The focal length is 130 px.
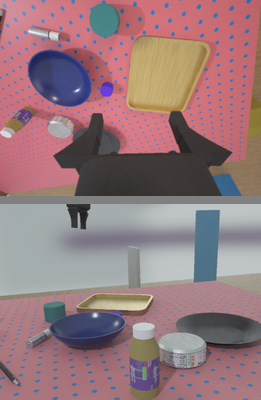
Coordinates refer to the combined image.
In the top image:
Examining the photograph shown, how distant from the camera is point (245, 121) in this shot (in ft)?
1.43

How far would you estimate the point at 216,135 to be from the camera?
0.48m

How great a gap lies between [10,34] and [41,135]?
375 millimetres

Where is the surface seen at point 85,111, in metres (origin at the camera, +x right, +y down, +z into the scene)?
(-0.152, 0.044, 0.429)

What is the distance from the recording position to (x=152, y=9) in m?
0.27

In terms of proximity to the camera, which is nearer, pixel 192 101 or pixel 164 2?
pixel 164 2

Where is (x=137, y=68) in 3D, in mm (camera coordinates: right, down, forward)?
(15, -76, 339)

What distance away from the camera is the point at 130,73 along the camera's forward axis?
0.33 metres

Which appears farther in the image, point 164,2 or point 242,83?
point 242,83

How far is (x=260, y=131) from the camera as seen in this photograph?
1.35 m

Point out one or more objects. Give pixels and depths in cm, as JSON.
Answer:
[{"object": "battery", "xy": [45, 34], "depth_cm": 28.1}, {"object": "cylinder", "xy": [104, 19], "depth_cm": 24.4}, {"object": "can", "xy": [60, 126], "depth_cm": 42.6}, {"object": "bottle", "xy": [17, 121], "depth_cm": 37.4}, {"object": "tray", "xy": [164, 73], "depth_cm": 34.5}, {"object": "bowl", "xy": [59, 78], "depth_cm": 35.8}]

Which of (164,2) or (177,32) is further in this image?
(177,32)

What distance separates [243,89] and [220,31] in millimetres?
179

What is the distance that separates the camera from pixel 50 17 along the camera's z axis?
10.97 inches

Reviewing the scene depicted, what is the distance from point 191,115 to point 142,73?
0.22 m

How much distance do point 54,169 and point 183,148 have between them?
795 millimetres

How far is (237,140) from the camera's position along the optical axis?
19.33 inches

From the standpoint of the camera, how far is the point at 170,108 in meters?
0.41
